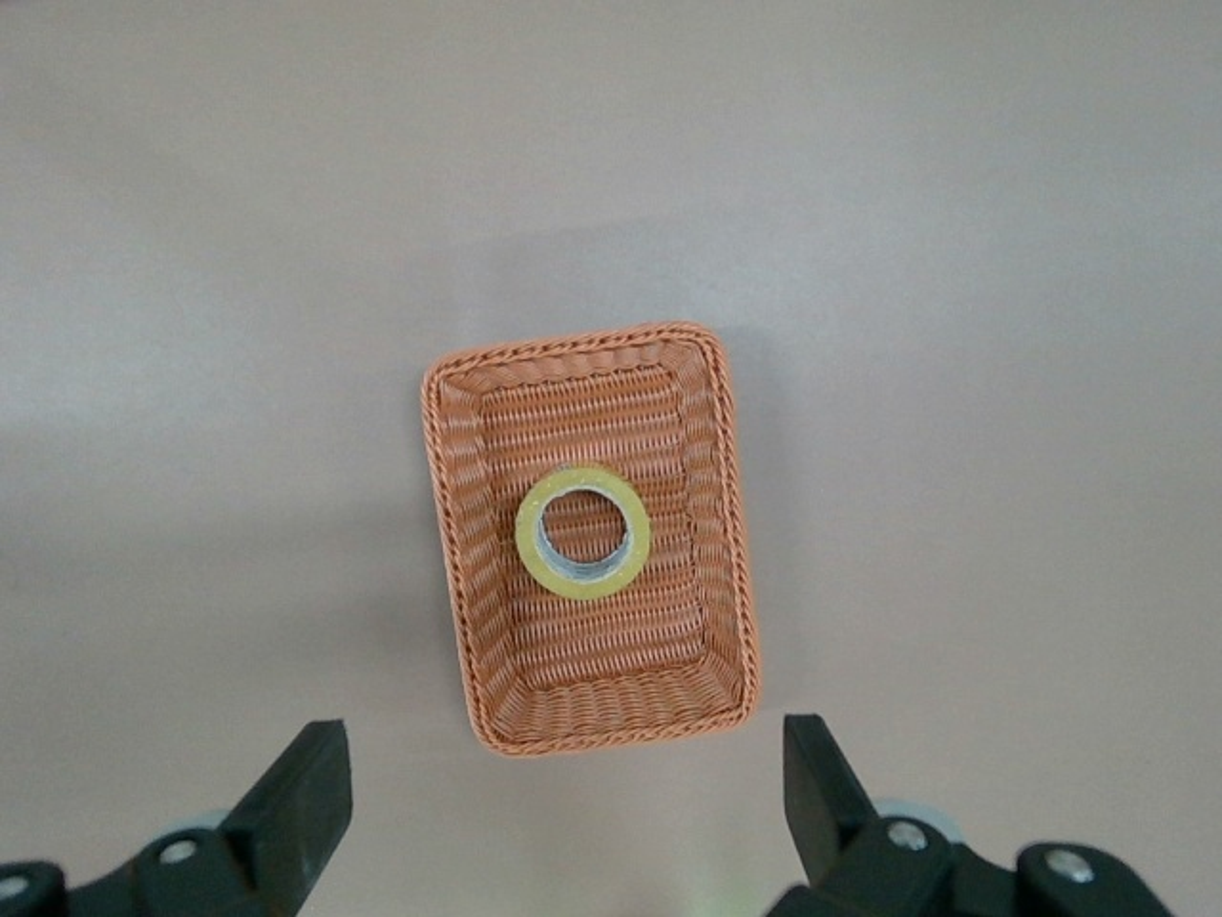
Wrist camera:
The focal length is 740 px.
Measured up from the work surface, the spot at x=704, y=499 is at 24 millimeters.
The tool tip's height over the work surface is 492 millimeters.
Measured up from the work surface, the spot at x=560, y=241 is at 0 millimeters.
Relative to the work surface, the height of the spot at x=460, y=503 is 43 millimeters.
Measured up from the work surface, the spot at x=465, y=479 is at 33 millimeters.
